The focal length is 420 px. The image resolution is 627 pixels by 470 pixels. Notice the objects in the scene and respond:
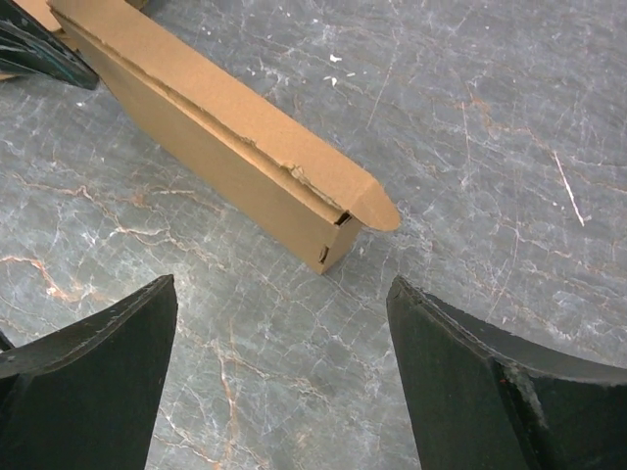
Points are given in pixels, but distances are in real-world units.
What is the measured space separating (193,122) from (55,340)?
0.499 ft

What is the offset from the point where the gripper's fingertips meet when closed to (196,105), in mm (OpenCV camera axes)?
(-46, -81, 54)

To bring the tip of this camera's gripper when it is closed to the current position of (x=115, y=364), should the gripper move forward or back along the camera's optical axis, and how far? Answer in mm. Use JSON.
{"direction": "back", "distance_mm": 58}

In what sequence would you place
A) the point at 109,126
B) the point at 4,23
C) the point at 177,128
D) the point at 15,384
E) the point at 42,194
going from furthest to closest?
1. the point at 109,126
2. the point at 42,194
3. the point at 177,128
4. the point at 4,23
5. the point at 15,384

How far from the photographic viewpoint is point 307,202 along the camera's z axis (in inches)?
8.09

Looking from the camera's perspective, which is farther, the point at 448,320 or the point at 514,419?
the point at 448,320

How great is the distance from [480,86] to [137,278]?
339mm

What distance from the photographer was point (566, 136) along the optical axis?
385mm

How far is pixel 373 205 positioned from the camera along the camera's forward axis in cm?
19.7

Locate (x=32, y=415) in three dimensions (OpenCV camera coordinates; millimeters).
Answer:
(-43, 28, 61)

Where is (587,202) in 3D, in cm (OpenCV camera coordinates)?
(22.8, -2.7, 36.6)

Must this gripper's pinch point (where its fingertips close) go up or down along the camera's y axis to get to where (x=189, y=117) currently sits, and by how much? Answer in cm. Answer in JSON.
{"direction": "up", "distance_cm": 7.7}

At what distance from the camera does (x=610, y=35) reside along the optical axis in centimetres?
42.7

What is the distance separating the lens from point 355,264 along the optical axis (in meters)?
0.33

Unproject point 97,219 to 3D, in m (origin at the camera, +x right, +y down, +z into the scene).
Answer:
(-0.169, -0.012, 0.319)

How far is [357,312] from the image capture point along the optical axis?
31.8cm

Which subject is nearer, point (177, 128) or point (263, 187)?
point (263, 187)

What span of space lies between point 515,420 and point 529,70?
417mm

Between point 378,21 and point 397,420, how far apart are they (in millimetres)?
350

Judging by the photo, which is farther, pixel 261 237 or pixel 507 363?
pixel 261 237

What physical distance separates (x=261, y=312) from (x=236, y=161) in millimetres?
132

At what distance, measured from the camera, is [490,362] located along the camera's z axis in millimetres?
77

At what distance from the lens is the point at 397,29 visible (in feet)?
1.33

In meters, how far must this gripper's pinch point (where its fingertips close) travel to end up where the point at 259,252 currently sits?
0.18

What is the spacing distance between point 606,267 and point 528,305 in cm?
7.6

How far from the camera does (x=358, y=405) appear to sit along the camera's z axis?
0.975 ft

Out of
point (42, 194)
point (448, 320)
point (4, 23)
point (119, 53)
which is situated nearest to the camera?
point (448, 320)
